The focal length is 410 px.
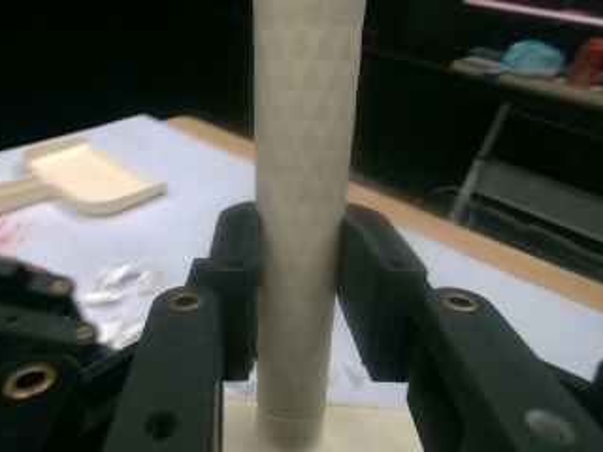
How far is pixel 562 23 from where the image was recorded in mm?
1310

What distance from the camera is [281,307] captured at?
9.6 cm

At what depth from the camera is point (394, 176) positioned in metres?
1.918

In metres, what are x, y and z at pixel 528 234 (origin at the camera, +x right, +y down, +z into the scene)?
(0.870, 0.033, 1.656)

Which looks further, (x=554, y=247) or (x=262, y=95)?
(x=554, y=247)

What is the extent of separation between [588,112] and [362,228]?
116.0cm

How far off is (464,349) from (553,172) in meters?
1.716

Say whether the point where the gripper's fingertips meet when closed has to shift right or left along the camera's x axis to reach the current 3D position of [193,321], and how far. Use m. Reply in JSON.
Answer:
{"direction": "left", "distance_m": 0.016}

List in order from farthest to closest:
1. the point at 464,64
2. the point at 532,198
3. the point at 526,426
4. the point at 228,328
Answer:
the point at 532,198 → the point at 464,64 → the point at 228,328 → the point at 526,426

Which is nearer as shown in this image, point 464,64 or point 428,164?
point 464,64

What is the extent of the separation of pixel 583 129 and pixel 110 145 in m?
1.491

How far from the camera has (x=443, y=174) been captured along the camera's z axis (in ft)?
5.772

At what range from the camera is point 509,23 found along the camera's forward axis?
1364mm

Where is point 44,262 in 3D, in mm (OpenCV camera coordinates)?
(-230, 33, 346)

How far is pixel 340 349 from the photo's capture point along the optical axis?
1.081ft

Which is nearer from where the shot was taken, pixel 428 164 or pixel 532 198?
pixel 532 198

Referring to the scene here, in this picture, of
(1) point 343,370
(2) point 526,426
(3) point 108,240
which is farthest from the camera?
(3) point 108,240

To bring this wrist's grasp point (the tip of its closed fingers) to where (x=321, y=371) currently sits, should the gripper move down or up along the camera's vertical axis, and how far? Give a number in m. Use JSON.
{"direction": "down", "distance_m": 0.032}

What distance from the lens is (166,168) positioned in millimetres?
528

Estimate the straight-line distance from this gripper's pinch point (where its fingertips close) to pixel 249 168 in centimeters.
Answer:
47.0

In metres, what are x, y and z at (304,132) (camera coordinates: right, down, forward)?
(0.000, -0.019, 0.082)

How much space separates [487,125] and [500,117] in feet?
0.198

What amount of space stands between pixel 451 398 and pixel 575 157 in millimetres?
1693

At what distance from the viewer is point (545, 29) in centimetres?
133.1

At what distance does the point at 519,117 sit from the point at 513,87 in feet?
1.714

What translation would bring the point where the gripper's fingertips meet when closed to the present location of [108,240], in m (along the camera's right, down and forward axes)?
(-0.189, 0.007, 0.275)

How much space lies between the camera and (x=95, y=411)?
62 millimetres
